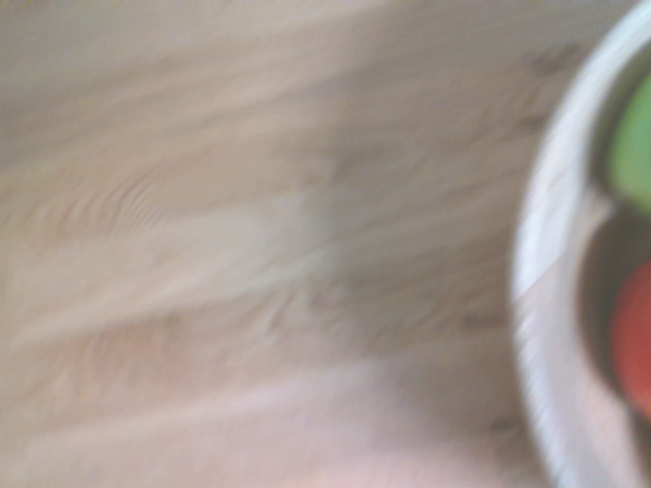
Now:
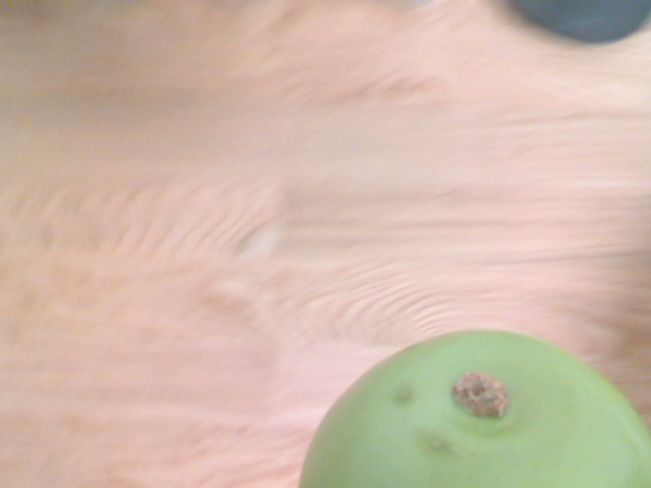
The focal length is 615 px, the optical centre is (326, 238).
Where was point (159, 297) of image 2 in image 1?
out of view
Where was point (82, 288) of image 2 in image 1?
out of view
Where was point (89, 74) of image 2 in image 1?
out of view
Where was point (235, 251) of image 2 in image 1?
out of view
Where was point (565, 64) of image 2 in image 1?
out of view
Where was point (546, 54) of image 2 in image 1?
out of view
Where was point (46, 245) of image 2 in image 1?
out of view
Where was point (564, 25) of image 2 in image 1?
out of view
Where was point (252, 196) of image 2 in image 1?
out of view
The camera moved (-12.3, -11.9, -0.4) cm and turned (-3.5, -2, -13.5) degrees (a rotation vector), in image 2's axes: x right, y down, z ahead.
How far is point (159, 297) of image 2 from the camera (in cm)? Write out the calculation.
Match in image 1: out of view, so can't triangulate
Depth by eye ≈ 37.2 cm
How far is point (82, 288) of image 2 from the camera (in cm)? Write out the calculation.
Match in image 1: out of view, so can't triangulate
Depth by eye ≈ 37.4 cm
